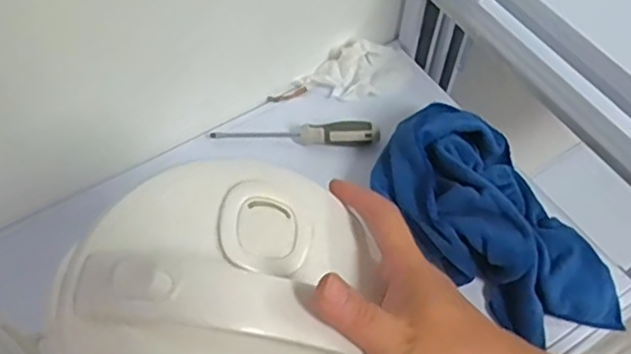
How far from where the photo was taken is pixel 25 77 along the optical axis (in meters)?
0.672

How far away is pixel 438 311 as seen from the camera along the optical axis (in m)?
0.341

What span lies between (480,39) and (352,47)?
145 mm

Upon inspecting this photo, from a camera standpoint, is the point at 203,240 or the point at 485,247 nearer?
the point at 203,240

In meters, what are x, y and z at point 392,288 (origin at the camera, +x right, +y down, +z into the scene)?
(0.044, 0.065, 0.363)

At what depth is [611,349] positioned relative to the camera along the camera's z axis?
1578mm

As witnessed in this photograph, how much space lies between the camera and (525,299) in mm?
582

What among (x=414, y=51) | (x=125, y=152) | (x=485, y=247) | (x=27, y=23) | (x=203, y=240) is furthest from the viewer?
(x=414, y=51)

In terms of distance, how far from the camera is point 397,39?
2.623 ft

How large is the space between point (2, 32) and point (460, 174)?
0.491 metres

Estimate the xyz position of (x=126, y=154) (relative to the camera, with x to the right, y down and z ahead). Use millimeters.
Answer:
(-220, -27, 726)

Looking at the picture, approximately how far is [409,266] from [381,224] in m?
0.035

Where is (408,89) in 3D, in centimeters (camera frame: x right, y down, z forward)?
(11.0, -10.3, 74.9)

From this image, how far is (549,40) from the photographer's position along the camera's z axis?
678 mm

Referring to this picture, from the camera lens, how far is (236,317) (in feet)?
1.054

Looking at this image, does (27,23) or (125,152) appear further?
(125,152)

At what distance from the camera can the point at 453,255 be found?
0.584 meters

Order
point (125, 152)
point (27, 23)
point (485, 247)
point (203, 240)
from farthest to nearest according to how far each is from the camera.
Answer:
point (125, 152), point (27, 23), point (485, 247), point (203, 240)

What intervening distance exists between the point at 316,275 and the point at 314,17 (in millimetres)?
428

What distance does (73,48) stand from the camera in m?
0.675

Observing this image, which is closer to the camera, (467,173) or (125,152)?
(467,173)

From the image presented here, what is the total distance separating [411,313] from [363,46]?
46.0 centimetres

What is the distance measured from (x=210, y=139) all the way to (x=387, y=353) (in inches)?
17.07
